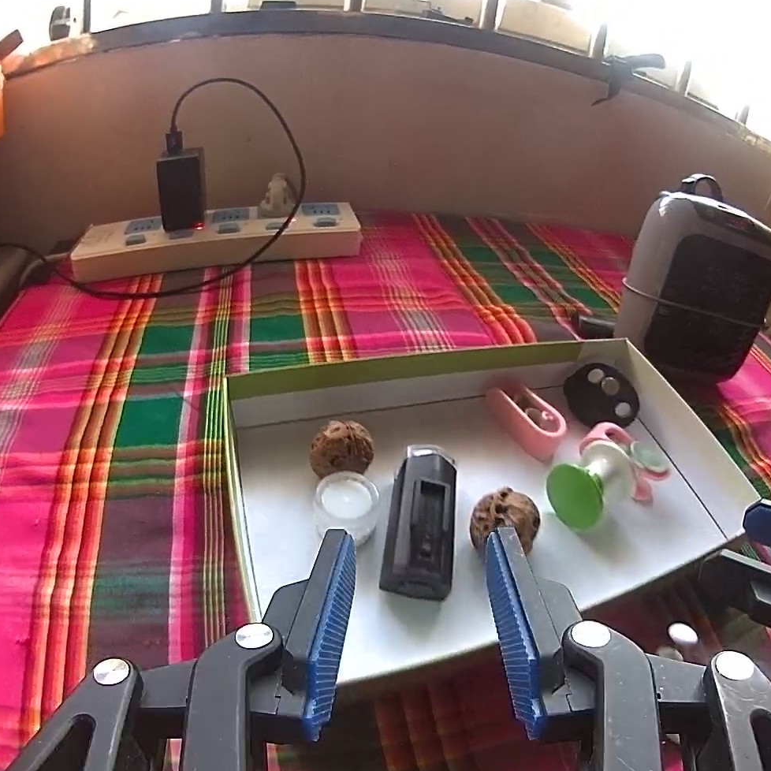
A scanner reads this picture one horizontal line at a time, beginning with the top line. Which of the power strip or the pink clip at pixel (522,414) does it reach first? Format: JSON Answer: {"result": "the power strip"}
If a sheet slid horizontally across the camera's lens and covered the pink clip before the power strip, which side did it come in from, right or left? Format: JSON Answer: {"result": "right"}
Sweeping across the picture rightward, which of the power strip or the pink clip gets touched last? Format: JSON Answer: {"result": "the pink clip"}
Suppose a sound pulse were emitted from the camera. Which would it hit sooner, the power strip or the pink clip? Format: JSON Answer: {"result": "the pink clip"}
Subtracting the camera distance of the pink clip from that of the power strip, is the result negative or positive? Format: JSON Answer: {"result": "positive"}
